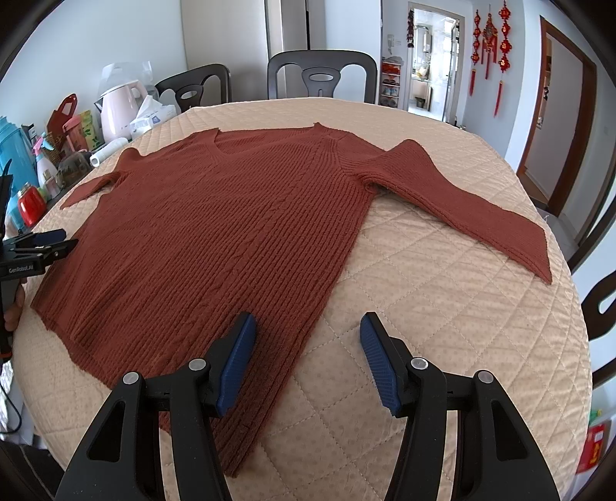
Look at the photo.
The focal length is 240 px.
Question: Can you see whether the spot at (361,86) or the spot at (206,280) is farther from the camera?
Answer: The spot at (361,86)

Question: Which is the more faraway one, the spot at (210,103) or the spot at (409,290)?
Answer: The spot at (210,103)

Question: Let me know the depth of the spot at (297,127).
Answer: 365 millimeters

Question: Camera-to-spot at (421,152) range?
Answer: 206 millimeters

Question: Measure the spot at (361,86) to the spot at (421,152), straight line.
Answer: 698 millimeters

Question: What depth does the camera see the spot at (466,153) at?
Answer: 307 millimeters

